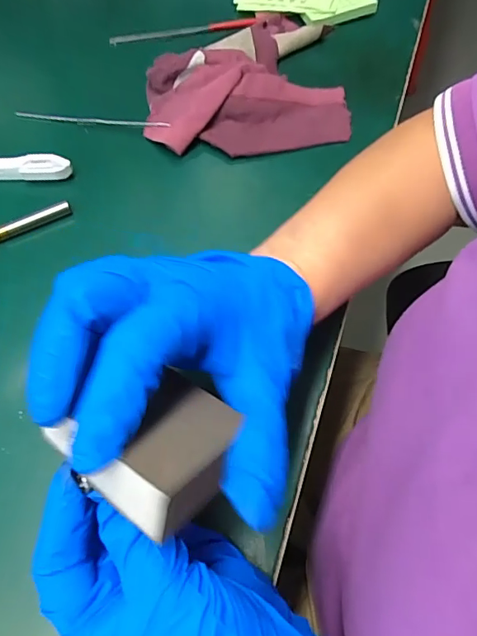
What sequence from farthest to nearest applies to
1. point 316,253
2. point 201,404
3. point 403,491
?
point 316,253 > point 403,491 > point 201,404

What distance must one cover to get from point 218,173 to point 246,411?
24.4cm

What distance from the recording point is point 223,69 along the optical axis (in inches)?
14.66

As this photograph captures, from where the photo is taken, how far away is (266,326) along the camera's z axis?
0.632ft

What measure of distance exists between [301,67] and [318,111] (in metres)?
0.062

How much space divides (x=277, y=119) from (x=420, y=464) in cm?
28.6

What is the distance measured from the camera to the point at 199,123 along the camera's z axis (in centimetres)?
36.4

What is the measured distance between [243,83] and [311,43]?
0.355ft

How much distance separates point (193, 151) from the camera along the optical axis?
36.9 centimetres

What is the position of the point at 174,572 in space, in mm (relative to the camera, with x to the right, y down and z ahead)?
(-25, 97, 176)

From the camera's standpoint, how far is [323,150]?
14.70 inches

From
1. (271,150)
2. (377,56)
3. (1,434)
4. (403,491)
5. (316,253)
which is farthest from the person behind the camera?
(377,56)

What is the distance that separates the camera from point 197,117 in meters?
0.364

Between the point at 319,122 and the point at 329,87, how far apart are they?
0.172 ft

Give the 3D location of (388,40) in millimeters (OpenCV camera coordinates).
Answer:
(138, -260, 441)

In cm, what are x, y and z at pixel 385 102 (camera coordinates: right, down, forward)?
(12.2, -18.1, 39.6)

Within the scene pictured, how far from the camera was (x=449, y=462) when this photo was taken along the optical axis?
0.208 meters

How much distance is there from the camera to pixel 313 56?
0.425m

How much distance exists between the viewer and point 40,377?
155 millimetres

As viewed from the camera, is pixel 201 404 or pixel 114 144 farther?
pixel 114 144

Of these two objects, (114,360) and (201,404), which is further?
(201,404)

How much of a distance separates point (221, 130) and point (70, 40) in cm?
34.6

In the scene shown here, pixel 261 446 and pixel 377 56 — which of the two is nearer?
pixel 261 446
